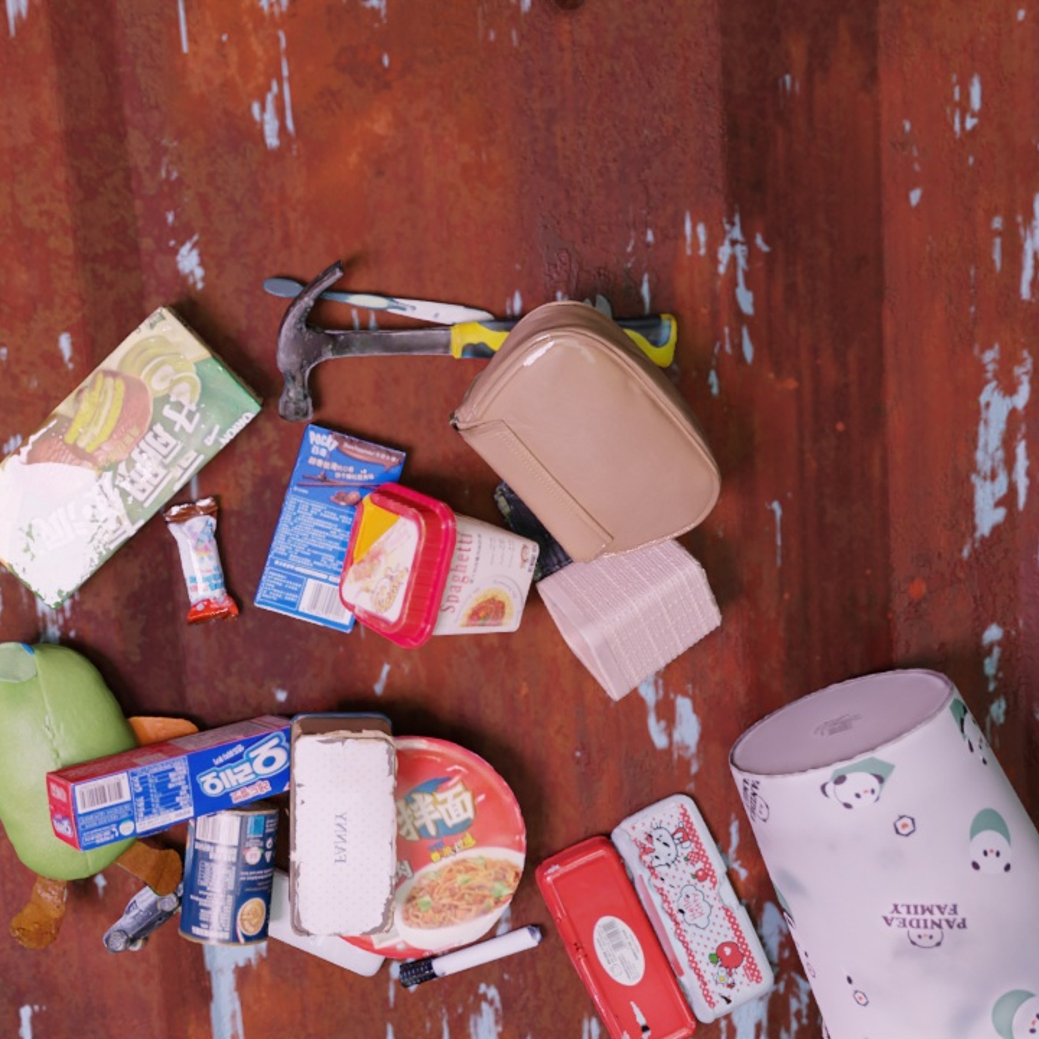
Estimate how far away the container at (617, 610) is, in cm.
107.2
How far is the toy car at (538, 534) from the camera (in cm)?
109.7
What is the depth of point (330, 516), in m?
1.081
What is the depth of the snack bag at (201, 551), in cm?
109.5
